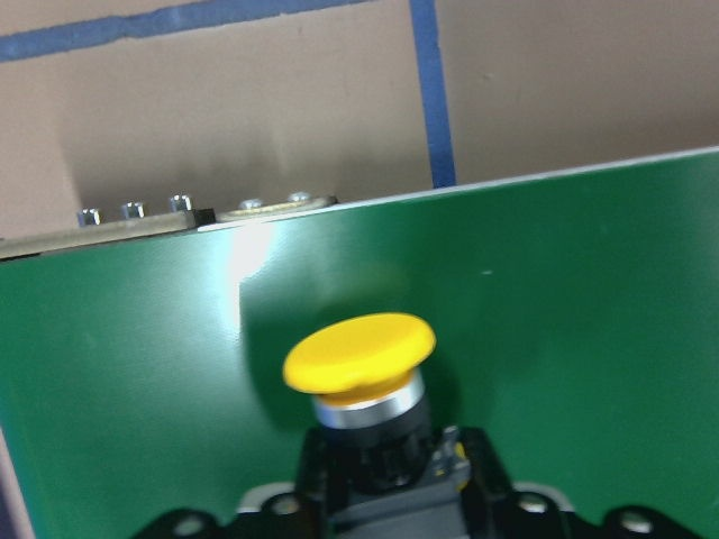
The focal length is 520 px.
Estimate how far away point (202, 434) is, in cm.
16.7
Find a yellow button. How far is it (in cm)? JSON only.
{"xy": [361, 354], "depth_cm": 13.7}
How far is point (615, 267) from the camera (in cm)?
15.8
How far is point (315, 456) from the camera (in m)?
0.138
